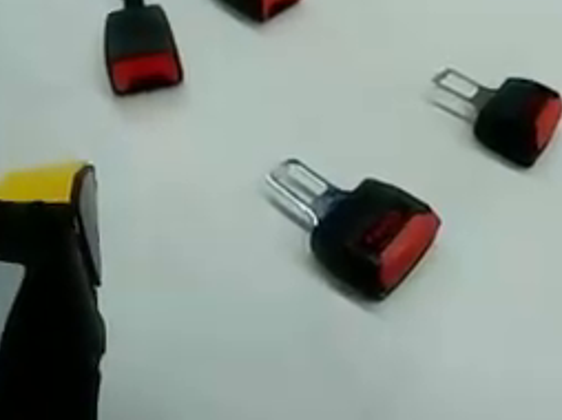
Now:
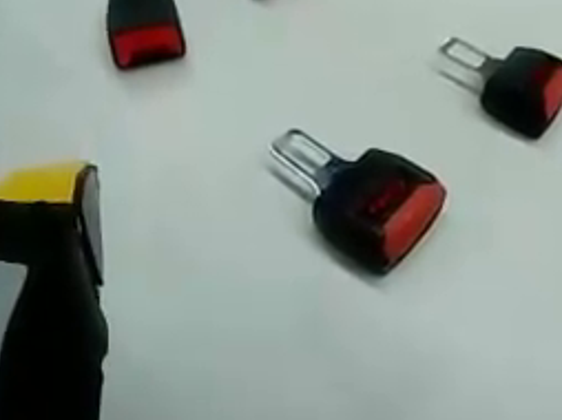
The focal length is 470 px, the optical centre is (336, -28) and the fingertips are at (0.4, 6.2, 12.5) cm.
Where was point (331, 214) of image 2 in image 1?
[329, 243]
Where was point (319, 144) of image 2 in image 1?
[316, 174]
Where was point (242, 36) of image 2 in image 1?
[238, 63]
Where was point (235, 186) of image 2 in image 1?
[233, 214]
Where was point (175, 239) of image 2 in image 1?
[174, 264]
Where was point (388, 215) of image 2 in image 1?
[384, 244]
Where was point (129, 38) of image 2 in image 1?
[127, 64]
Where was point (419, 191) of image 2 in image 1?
[414, 220]
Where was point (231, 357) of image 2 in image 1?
[230, 377]
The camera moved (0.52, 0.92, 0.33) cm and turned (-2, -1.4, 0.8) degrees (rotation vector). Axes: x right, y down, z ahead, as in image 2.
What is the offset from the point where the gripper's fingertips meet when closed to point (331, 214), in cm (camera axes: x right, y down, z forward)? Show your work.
Match in image 1: (329, 243)
Lens distortion: large, but it mostly cancels out here
Corrected for the turn = (329, 243) rotated by (2, 1.4, -0.8) degrees = (344, 222)
Disparity in x = 344 - 331 = 13 px
Pixels from centre = 344 - 336 = 8 px
Depth = (focal length * move right - pixels from centre * move ahead) / disparity = (470 * 0.52 - 8 * 0.33) / 13 = (244.4 - 2.64) / 13 = 241.76 / 13 = 18.6 cm
Right of the camera ~ -0.2 cm
Down from the camera ~ 10.7 cm
From the fingertips = (right, down, depth) - fingertips = (-0.2, 10.7, 18.6) - (0.4, 6.2, 12.5) = (-0.6, 4.5, 6.1) cm
Between the fingers? no
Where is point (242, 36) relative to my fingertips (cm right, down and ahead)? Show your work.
Match in image 1: (238, 63)
Lens distortion: too large to triangulate
Depth ~ 33.0 cm
Right of the camera ~ -6.8 cm
Down from the camera ~ 4.6 cm
From the fingertips = (right, down, depth) - fingertips = (-6.8, 4.6, 33.0) - (0.4, 6.2, 12.5) = (-7.2, -1.6, 20.5) cm
Between the fingers? no
